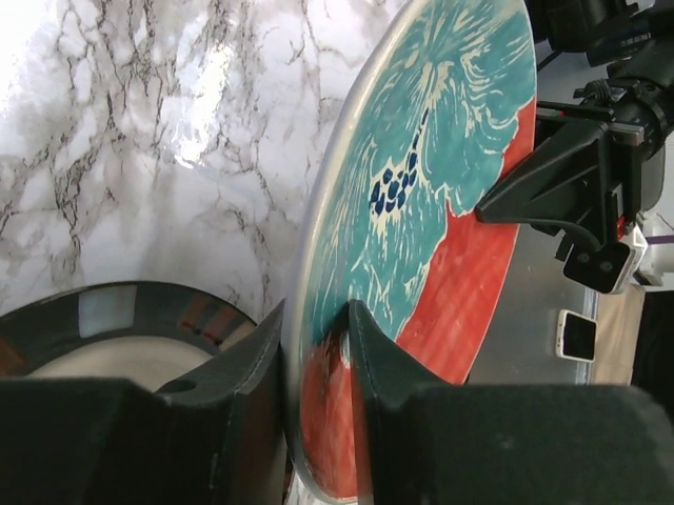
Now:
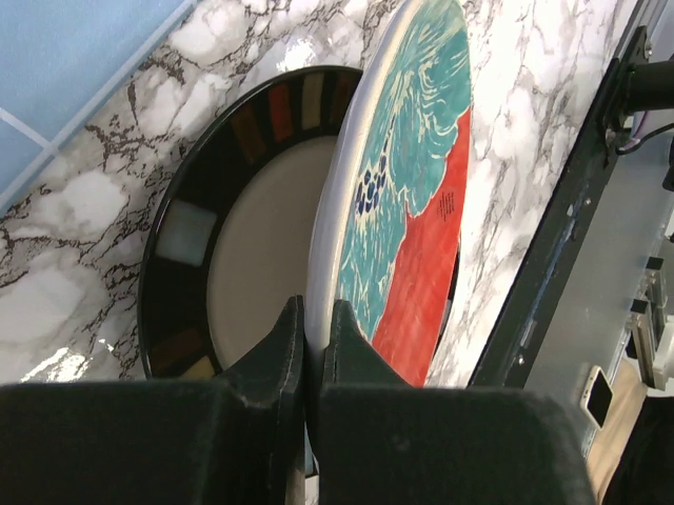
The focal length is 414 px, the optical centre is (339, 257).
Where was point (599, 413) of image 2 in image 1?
[584, 350]
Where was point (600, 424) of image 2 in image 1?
[589, 357]
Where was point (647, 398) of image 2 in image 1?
[647, 295]
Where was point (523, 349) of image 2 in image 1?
hidden
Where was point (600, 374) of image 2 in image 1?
[570, 315]
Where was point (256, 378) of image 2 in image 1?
on the gripper
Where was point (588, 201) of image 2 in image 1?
hidden
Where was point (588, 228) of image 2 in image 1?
hidden
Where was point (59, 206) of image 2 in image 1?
out of view
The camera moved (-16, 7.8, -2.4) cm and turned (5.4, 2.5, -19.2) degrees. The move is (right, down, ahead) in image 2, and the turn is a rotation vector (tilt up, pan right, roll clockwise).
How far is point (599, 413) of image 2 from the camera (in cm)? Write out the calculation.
Match in image 1: (584, 350)
Lens distortion: small
Corrected for the turn = (584, 350) rotated by (-5.4, -2.5, 19.2) degrees = (518, 463)
Shift in x = 518 - 599 = -81 px
Pixels from centre = 518 - 339 = 179 px
Depth = (focal length · move right - pixels from centre · move ahead) / shift = (414 · (-16) - 179 · (-2.4)) / (-81) = (-6624 - (-429.6)) / (-81) = -6194.4 / (-81) = 76.5 cm
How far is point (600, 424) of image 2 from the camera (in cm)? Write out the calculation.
Match in image 1: (589, 357)
Lens distortion: small
Corrected for the turn = (589, 357) rotated by (-5.4, -2.5, 19.2) degrees = (520, 472)
Shift in x = 520 - 600 = -80 px
Pixels from centre = 520 - 339 = 181 px
Depth = (focal length · move right - pixels from centre · move ahead) / shift = (414 · (-16) - 181 · (-2.4)) / (-80) = (-6624 - (-434.4)) / (-80) = -6189.6 / (-80) = 77.4 cm
